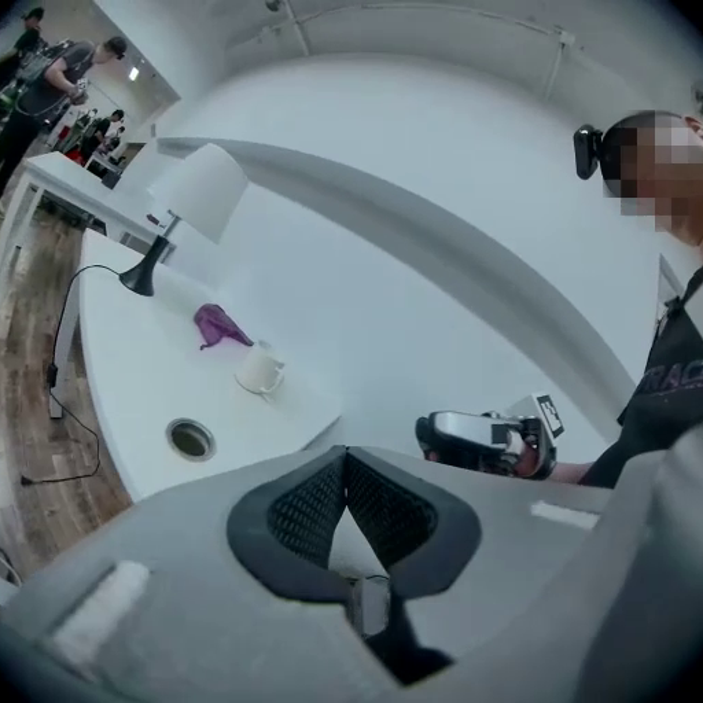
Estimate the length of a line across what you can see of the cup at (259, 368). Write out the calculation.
Physical size: about 8.8 cm
Opposite edges: (244, 358), (279, 382)
Size in pixels = sqrt((279 - 244)^2 + (382 - 358)^2) = 42 px
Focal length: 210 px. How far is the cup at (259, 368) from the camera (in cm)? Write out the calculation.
Depth = focal length * physical size / size in pixels = 210 * 8.8 / 42 = 44.0 cm
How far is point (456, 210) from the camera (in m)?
0.51
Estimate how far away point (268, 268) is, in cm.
81.7
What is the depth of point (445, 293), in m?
0.65
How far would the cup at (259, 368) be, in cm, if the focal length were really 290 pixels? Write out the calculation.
Depth = focal length * physical size / size in pixels = 290 * 8.8 / 42 = 60.8 cm
